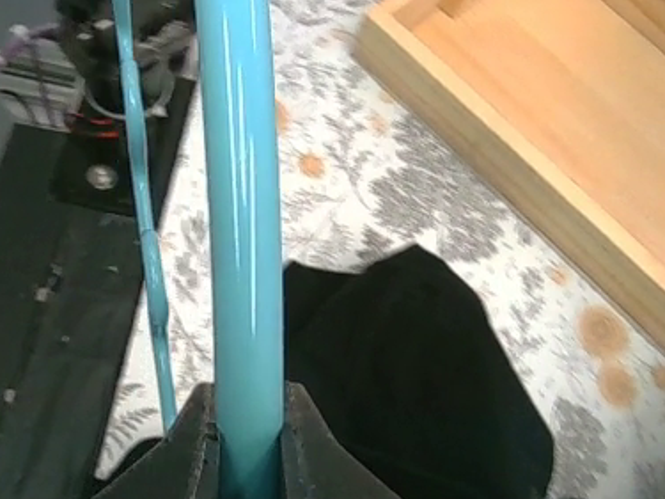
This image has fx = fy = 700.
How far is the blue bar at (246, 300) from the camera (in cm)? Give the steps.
Physical size ≈ 1.1 cm
Edges: (213, 302), (280, 299)
Size in pixels = √((280 − 213)² + (302 − 299)²) = 67 px
Depth = focal length × physical size ÷ size in pixels = 700 × 1.1 ÷ 67 = 11.5 cm
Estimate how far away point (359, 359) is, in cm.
40.8
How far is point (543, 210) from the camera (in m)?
0.52
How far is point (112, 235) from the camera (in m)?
0.51
